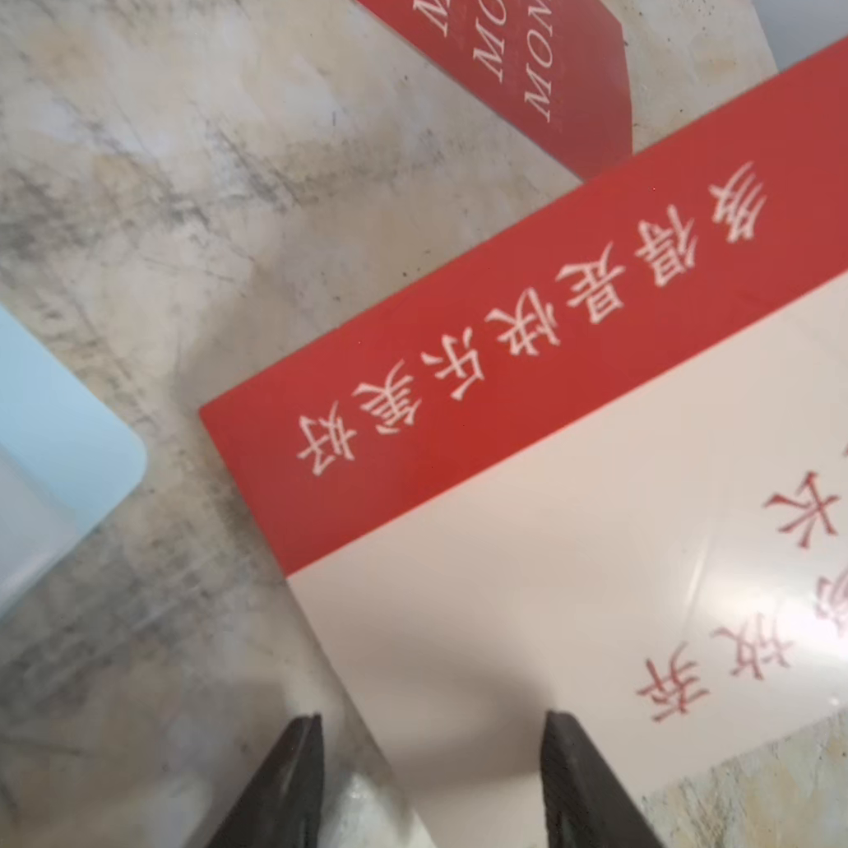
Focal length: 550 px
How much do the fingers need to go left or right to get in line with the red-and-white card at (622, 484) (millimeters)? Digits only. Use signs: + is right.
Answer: 29
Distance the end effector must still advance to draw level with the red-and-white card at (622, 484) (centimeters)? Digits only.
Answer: 1.1
